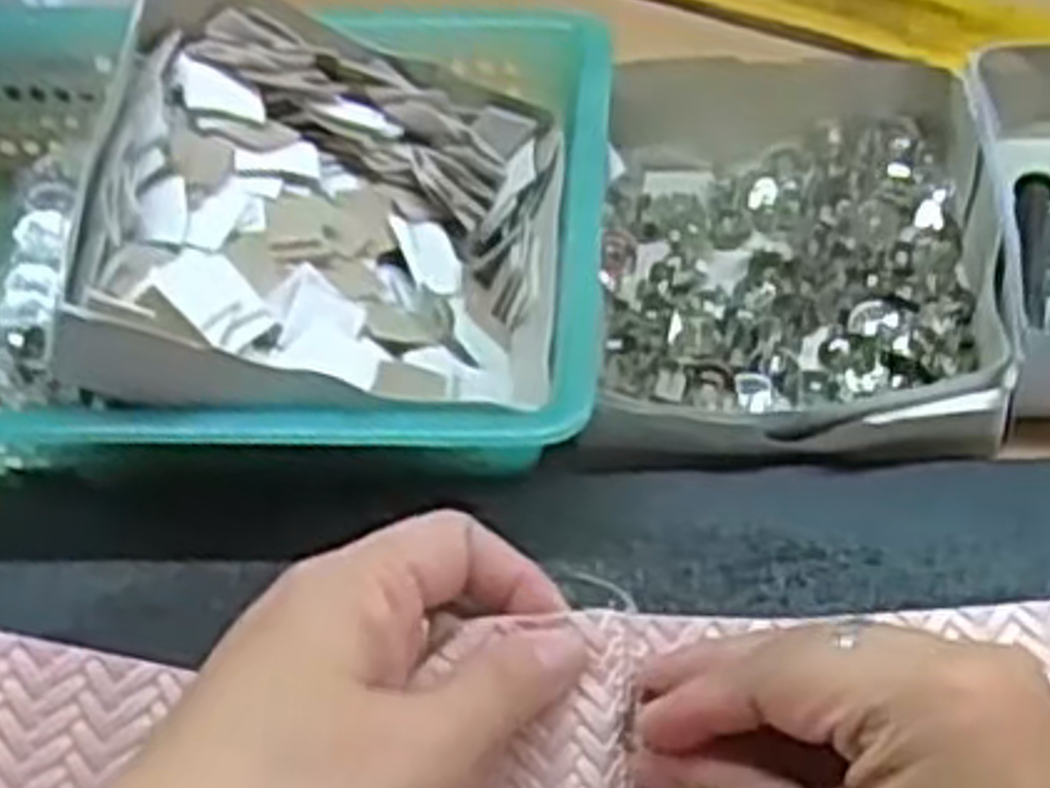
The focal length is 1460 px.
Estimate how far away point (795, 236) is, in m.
0.452
